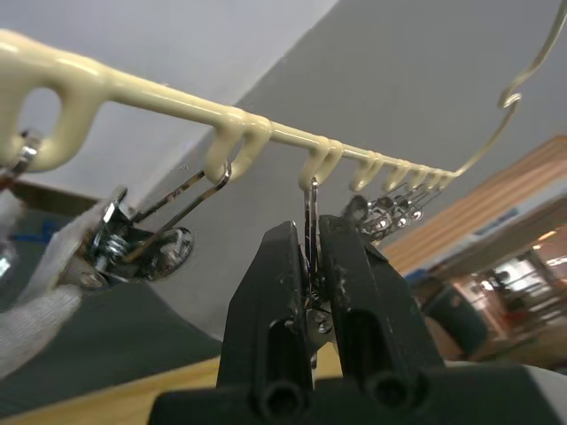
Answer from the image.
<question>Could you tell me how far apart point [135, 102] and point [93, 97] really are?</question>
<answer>7mm.</answer>
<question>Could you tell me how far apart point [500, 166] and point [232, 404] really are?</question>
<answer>473mm.</answer>
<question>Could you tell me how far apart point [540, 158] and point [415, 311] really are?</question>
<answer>446mm.</answer>
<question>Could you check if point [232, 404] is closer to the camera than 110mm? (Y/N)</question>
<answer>Y.</answer>
